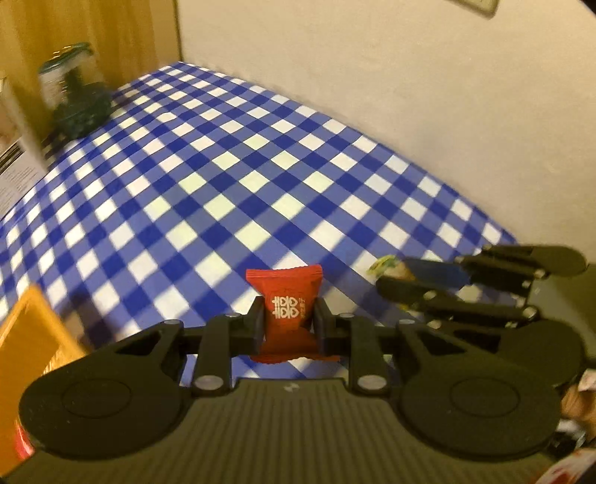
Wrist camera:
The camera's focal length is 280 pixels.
Q: Give the depth of pixel [489, 251] relative to the camera. Use millimetres. Roughly is fine.
A: 163 mm
Q: What is the true 3D distance from pixel [281, 320] to the red wrapped candy at [285, 294], in millimetres? Roughly is fine.
A: 15 mm
Q: Which lies at the greater depth: the red wrapped candy at [285, 294] or the yellow-green candy at [387, 266]?
A: the yellow-green candy
Q: How far is the blue-and-white checked tablecloth at [231, 175] located from the yellow-green candy at [387, 266], in millimetres? Roughly is fine.
A: 225 mm
Q: Is the blue-and-white checked tablecloth at [231, 175] in front of pixel [241, 374], as seen from the camera? (Y/N)
A: N
Q: Pixel [87, 234] is it farther from camera than pixel [281, 320]? (Y/N)
A: Y
Q: Where along the depth axis is pixel [379, 98], counting from the camera, in millimetres? Roughly is fine.
A: 344 mm
Q: For this image, determine the depth of pixel [365, 209]. Use millimetres. Roughly is fine.
A: 317 mm
